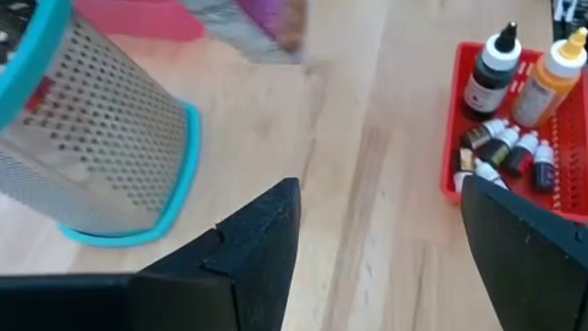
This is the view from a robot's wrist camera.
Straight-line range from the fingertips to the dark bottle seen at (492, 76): 247 mm.
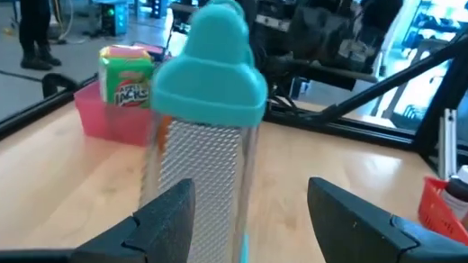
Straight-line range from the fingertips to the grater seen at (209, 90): 87 mm.
